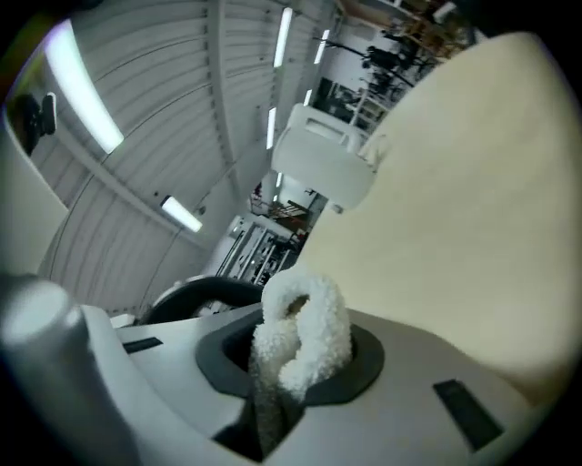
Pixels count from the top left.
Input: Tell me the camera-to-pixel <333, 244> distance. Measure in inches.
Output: approximately 15 inches
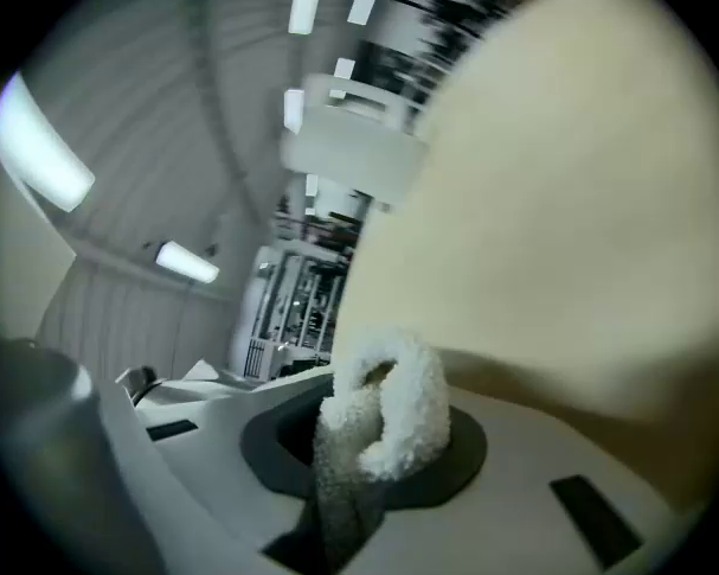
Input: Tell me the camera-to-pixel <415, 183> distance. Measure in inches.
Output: approximately 11 inches
